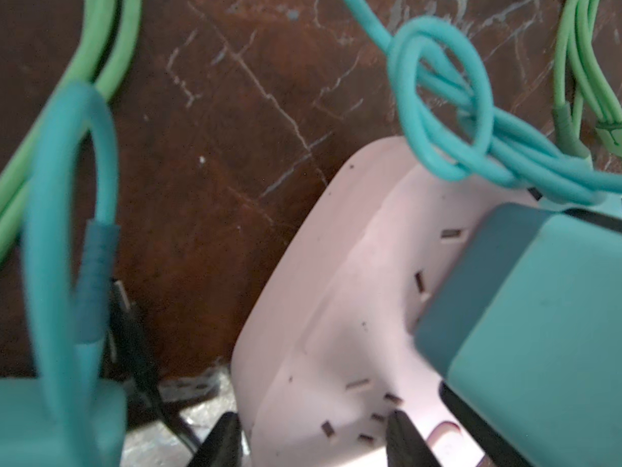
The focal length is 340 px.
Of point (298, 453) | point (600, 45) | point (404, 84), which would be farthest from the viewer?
point (600, 45)

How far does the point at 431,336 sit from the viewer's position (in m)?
0.079

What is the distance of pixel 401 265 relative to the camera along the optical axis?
8.0 cm

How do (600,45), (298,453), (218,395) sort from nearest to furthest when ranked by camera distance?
(298,453) < (218,395) < (600,45)

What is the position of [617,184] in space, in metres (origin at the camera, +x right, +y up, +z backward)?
(0.064, 0.010, -0.071)

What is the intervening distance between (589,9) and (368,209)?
0.158 meters

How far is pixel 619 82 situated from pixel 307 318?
0.210 m

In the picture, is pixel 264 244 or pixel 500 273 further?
pixel 264 244

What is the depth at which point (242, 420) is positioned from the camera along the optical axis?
8.6 cm

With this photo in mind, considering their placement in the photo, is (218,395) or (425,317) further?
(218,395)

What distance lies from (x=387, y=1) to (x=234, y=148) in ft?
0.216

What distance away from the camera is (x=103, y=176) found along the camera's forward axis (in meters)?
0.069

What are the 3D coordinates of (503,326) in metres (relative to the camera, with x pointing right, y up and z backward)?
(0.038, -0.017, -0.066)

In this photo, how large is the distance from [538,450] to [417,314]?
0.035m

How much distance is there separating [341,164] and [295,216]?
0.072 feet

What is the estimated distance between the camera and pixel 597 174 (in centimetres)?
7.3

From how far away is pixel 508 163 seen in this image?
0.249ft

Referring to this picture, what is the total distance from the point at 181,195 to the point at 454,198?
0.224 feet

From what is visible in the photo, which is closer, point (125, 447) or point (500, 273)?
point (500, 273)

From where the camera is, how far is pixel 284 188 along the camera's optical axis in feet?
0.339

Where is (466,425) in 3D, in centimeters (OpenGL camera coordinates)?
(3.5, -4.0, -7.6)

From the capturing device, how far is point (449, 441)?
10.3cm

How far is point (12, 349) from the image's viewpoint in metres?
0.081
